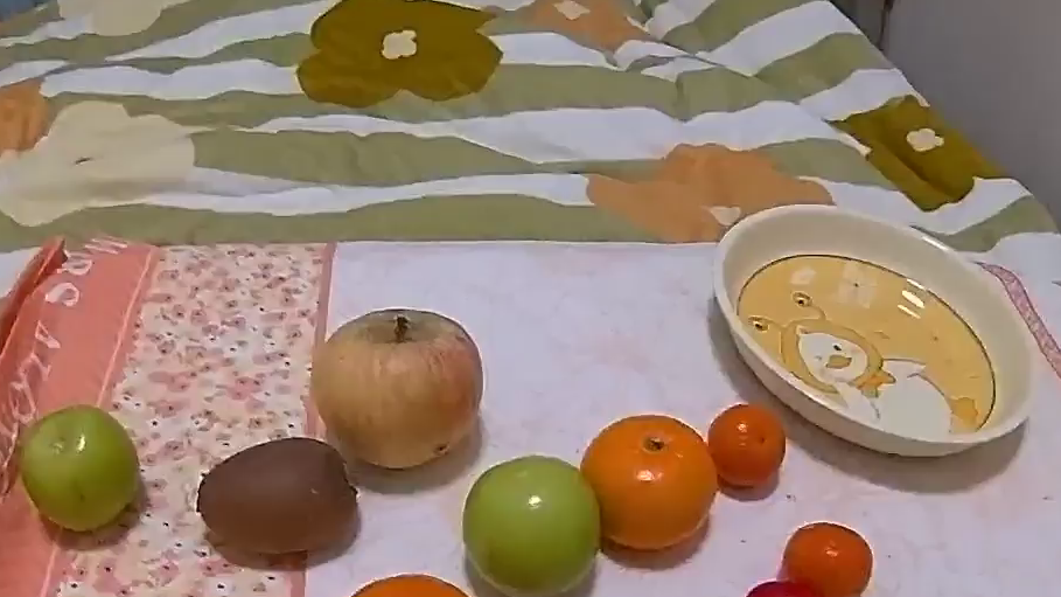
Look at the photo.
> Always grabbing the leftmost remaining item in view, which of the kiwi or the tomato at pixel [826, 556] gets picked second?
the tomato
> Which border of the image, right or left, is nearer to the kiwi?
left
> If the tomato at pixel [826, 556] were knocked straight sideways toward the closer of the photo's left and right edges, which edge would it head for, right or left?
right
